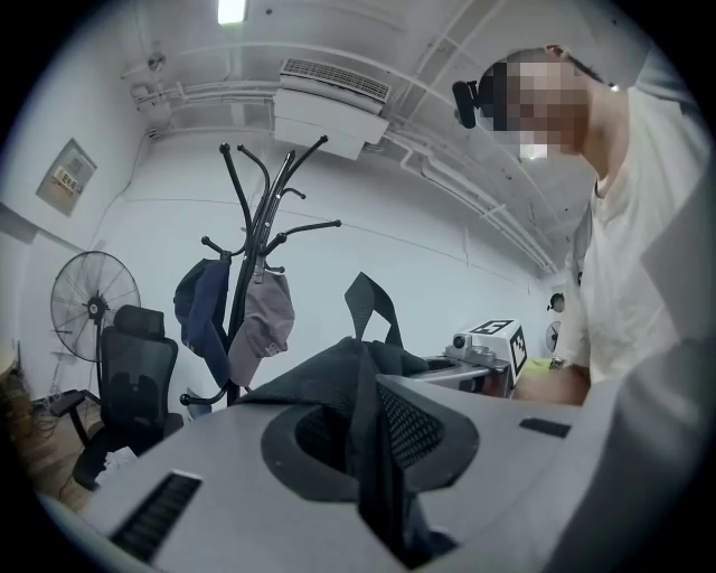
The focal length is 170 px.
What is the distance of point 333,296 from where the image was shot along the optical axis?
1386mm

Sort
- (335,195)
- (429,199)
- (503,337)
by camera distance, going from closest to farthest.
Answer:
(503,337), (335,195), (429,199)

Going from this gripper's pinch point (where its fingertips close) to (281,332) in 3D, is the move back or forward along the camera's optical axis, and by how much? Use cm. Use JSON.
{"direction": "forward", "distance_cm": 23.5}

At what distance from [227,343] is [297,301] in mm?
1009

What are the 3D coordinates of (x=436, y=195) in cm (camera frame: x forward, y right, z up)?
(207.5, 107.7, 130.4)

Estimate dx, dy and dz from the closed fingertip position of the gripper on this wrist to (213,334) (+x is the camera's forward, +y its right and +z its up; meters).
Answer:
(0.142, -0.282, -0.032)

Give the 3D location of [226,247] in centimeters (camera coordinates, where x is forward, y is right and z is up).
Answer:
(112.8, -106.5, 32.3)

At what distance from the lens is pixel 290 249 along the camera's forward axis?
1.31 m

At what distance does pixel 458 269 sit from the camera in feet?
6.66

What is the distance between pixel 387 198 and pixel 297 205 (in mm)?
984

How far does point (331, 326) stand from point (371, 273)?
59.7 centimetres

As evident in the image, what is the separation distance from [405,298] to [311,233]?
107.9 centimetres

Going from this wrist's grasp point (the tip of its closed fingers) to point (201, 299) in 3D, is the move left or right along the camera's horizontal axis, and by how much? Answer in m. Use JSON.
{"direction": "left", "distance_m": 0.313}

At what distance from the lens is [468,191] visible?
1.73 meters

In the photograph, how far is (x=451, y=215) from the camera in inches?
83.96

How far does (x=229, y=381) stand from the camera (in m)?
0.28

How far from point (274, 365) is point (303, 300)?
1.804 ft

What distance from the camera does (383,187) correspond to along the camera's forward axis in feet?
5.74

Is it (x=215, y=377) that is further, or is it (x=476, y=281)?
(x=476, y=281)

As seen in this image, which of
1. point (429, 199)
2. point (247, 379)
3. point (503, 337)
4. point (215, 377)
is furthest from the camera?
point (429, 199)

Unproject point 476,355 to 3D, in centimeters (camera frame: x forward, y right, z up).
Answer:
(19.2, 15.6, -9.0)

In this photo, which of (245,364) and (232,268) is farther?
(232,268)

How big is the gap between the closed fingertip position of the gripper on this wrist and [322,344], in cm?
128.7

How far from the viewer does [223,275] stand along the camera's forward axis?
298mm

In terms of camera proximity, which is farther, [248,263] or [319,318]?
[319,318]

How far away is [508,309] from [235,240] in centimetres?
401.9

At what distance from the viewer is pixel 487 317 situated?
217.4 centimetres
